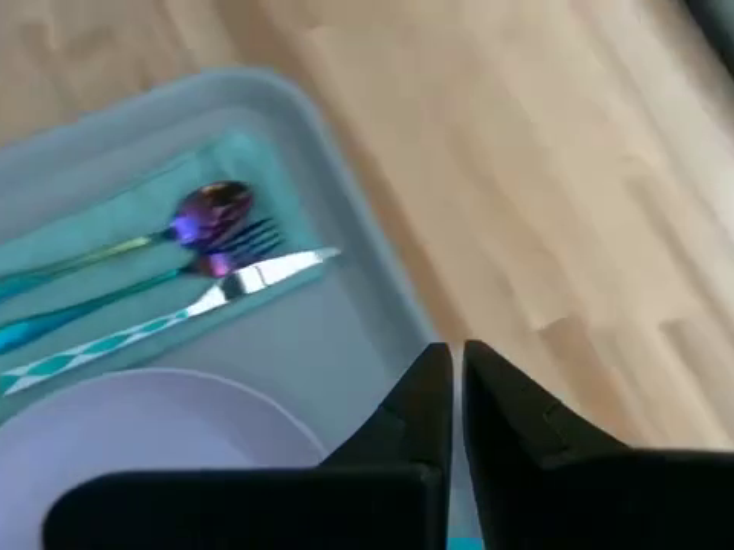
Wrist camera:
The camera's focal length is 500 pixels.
1. Give me the depth of point 607,246.
A) 77.7 centimetres
B) 37.9 centimetres
B
2. the depth at point 370,384?
A) 34.7 centimetres
B) 71.9 centimetres
C) 16.7 centimetres
D) 149.2 centimetres
A
3. Is point 641,119 nearer than 30 centimetres to the camera or not?
A) Yes
B) No
B
